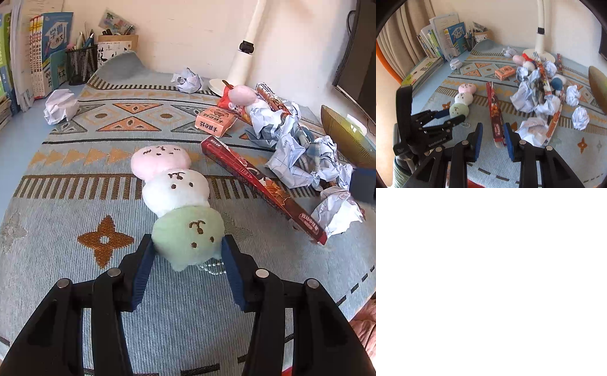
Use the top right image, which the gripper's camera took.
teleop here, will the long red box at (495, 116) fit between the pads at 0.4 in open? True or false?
False
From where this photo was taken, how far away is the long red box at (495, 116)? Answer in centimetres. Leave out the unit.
18.1
